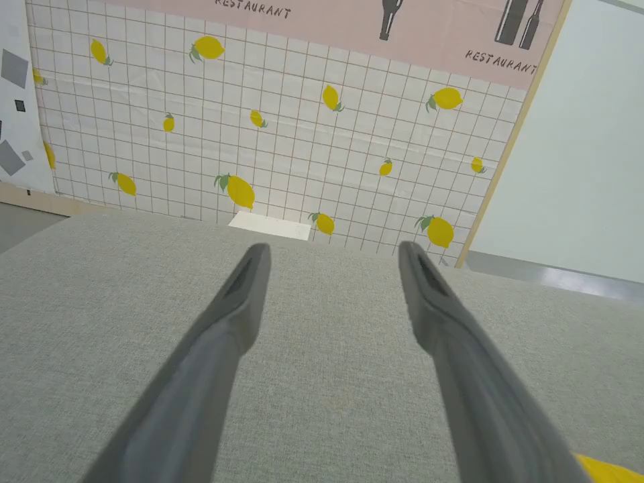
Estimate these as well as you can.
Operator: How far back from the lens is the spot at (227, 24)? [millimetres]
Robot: The depth is 754 mm.
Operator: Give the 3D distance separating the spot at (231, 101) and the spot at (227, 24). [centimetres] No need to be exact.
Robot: It's about 17 cm.
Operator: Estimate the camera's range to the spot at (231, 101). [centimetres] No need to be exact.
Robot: 84 cm from the camera.
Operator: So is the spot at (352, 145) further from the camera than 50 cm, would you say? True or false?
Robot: true
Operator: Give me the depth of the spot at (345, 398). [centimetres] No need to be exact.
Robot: 24 cm or so.
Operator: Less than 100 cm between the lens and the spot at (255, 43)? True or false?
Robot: true
